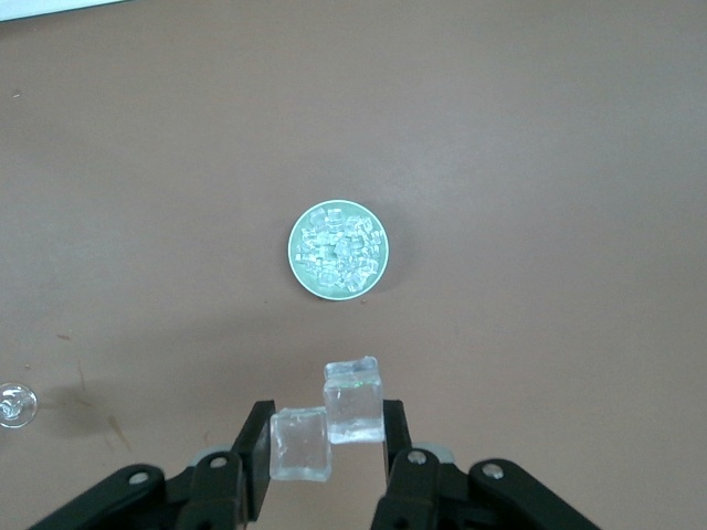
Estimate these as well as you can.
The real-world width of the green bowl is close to 136 mm.
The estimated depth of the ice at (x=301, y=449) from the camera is 156 mm.
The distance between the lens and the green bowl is 597 mm.
